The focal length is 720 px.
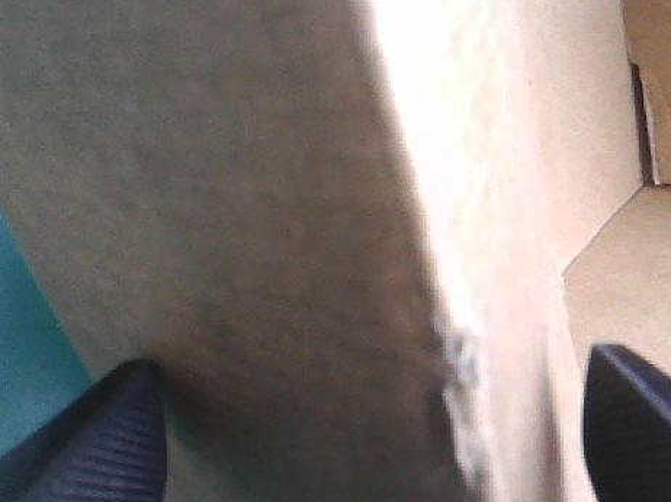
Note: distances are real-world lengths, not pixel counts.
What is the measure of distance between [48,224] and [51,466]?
50mm

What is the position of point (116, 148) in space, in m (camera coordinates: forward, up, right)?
(0.098, 0.014, -0.029)

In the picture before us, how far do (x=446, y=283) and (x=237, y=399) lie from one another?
48mm

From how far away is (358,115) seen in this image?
7.0 cm

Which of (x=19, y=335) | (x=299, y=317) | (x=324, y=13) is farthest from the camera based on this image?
(x=19, y=335)

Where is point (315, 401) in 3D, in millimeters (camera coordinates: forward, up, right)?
(99, -20, -3)

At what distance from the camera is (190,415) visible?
0.13 m

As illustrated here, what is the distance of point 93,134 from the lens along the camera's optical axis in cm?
10.0

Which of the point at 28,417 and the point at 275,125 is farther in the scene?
the point at 28,417

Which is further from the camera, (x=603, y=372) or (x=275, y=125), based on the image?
(x=603, y=372)

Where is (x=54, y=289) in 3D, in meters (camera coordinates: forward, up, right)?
(0.136, -0.007, -0.052)

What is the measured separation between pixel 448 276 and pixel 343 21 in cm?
2.9

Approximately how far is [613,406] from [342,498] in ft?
0.14

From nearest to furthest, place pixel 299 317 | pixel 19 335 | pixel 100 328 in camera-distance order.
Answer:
pixel 299 317
pixel 100 328
pixel 19 335

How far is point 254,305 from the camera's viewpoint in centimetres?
9.7

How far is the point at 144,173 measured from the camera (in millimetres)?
97

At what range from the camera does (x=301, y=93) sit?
0.240 feet

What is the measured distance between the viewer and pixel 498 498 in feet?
0.30

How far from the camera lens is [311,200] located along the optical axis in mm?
80

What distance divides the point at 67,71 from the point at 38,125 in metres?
0.02

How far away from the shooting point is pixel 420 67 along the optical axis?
0.239ft
